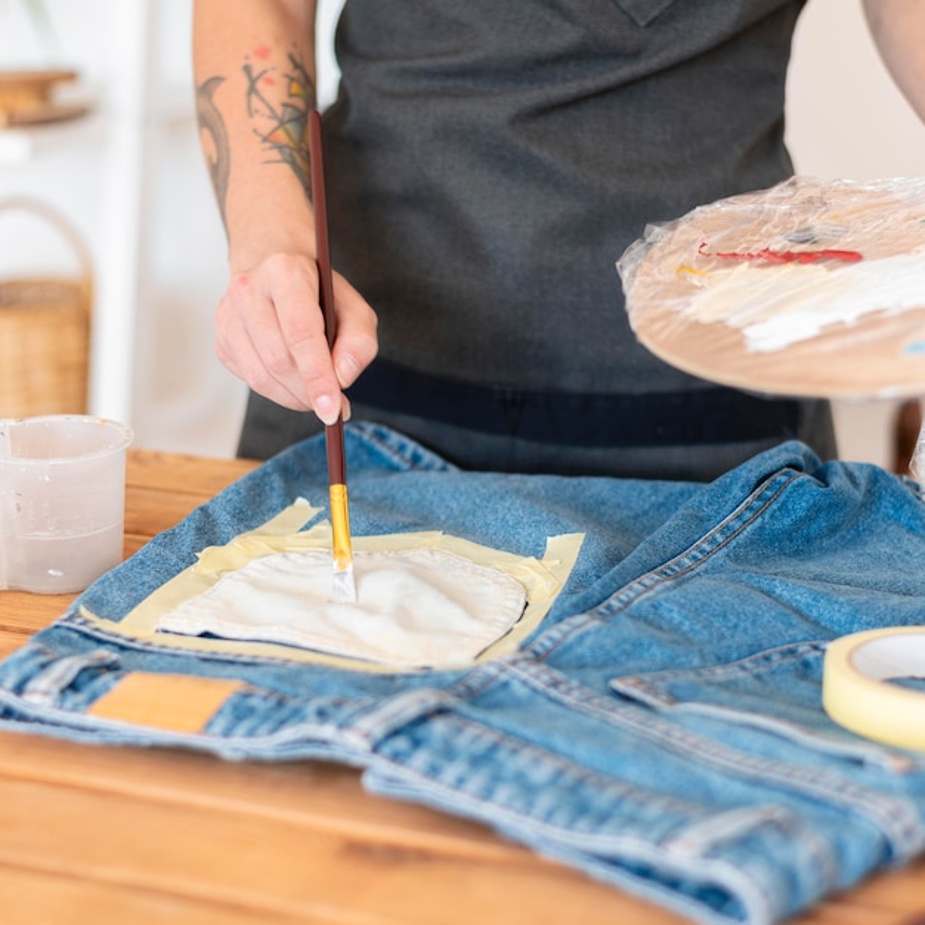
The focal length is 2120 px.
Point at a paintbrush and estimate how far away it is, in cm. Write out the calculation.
Location: (331, 429)
Edges: (313, 110), (345, 602)
Size in the image = √((345 − 313)² + (602 − 110)²) = 493 px
Physical size ≈ 24.0 cm
Depth = focal length × physical size ÷ size in the image = 2120 × 24.0 ÷ 493 = 103.2 cm
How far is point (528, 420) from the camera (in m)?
1.306
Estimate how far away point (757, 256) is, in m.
0.983
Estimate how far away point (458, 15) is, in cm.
125.1
